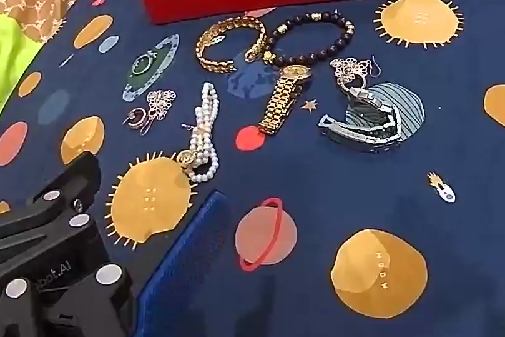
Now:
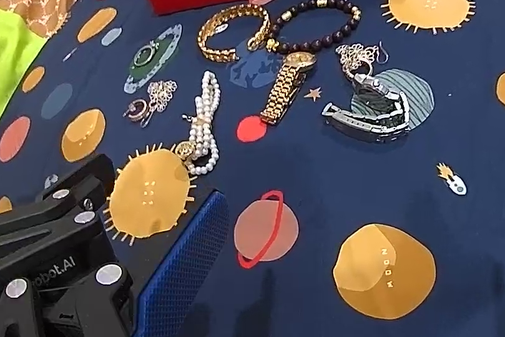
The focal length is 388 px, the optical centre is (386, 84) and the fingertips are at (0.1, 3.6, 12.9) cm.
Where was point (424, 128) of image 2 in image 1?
[415, 140]
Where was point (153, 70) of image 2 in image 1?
[152, 79]
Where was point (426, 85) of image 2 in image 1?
[417, 99]
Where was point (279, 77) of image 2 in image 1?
[277, 89]
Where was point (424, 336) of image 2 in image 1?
[417, 334]
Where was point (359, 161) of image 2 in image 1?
[354, 170]
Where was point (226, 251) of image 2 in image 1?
[227, 254]
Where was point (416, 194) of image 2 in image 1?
[407, 201]
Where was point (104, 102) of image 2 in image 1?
[103, 110]
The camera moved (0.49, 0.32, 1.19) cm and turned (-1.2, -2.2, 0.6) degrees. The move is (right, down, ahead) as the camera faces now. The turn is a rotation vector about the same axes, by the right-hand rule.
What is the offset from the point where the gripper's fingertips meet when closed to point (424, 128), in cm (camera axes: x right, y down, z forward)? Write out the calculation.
In image 1: (415, 140)
Lens distortion: small
With the camera's turn undone = (415, 140) rotated by (1.2, 2.2, -0.6) degrees = (430, 132)
Disparity in x = 430 - 424 = 6 px, too small to triangulate
Depth ~ 21.8 cm
Right of the camera = (x - centre x) * depth / focal length = (424 - 386) * 21.8 / 388 = 2.1 cm
Down from the camera = (y - centre y) * depth / focal length = (128 - 84) * 21.8 / 388 = 2.5 cm
Offset = (right, down, depth) - fingertips = (2.1, 2.5, 21.8) - (0.1, 3.6, 12.9) = (2.0, -1.1, 8.9) cm
Between the fingers? no
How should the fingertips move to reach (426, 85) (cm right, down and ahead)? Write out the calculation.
In image 1: (417, 99)
Lens distortion: small
With the camera's turn undone = (417, 99) rotated by (1.2, 2.2, -0.6) degrees = (432, 91)
Disparity in x = 432 - 426 = 6 px, too small to triangulate
Depth ~ 23.9 cm
Right of the camera = (x - centre x) * depth / focal length = (426 - 386) * 23.9 / 388 = 2.5 cm
Down from the camera = (y - centre y) * depth / focal length = (85 - 84) * 23.9 / 388 = 0.1 cm
Offset = (right, down, depth) - fingertips = (2.5, 0.1, 23.9) - (0.1, 3.6, 12.9) = (2.4, -3.5, 11.0) cm
Between the fingers? no
